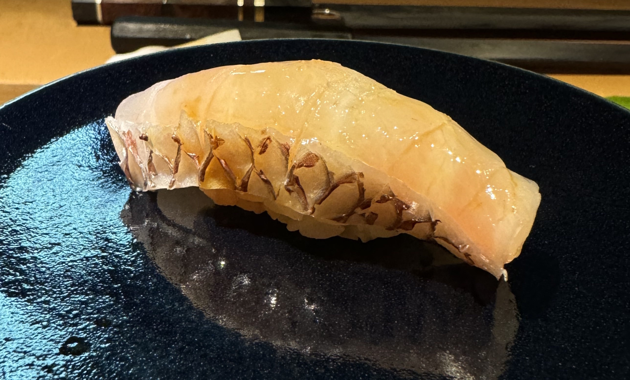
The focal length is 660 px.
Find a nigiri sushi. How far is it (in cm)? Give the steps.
Location: (326, 158)
Opposite edges: (118, 107), (537, 208)
Size in pixels = √((537 - 118)² + (208 - 107)²) = 431 px
True size ≈ 7.0 cm
Depth = focal length · true size / size in pixels = 660 · 7.0 / 431 = 10.7 cm
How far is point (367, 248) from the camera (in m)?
0.110
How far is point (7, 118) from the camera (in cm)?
12.3
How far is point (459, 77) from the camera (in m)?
0.138
